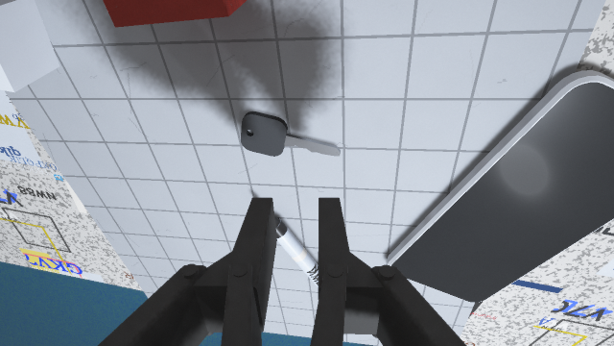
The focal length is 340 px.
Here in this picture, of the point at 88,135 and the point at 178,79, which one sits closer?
the point at 178,79

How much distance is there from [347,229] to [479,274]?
0.086 metres

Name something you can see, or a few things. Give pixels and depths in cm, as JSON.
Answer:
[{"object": "pen", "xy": [296, 251], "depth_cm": 22.6}, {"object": "phone", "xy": [522, 196], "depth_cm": 17.1}, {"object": "key", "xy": [276, 136], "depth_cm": 17.7}]

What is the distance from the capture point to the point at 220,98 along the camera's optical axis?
171 mm

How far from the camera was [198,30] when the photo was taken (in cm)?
15.1

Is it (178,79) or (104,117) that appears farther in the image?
(104,117)

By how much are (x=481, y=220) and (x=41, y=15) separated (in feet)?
0.785

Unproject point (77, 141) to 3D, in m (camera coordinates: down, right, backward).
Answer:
(-0.019, -0.138, -0.206)

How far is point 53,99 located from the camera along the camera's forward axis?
0.188 m

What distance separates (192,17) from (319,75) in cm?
6.4

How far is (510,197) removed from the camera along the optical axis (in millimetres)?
172

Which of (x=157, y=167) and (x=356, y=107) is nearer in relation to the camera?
(x=356, y=107)

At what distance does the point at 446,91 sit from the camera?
151mm

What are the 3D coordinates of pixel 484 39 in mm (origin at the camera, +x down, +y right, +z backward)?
(-52, 70, -135)

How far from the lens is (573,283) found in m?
0.219

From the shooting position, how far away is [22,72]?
15.4cm

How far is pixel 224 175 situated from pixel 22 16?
116mm

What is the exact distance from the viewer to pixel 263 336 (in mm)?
2268
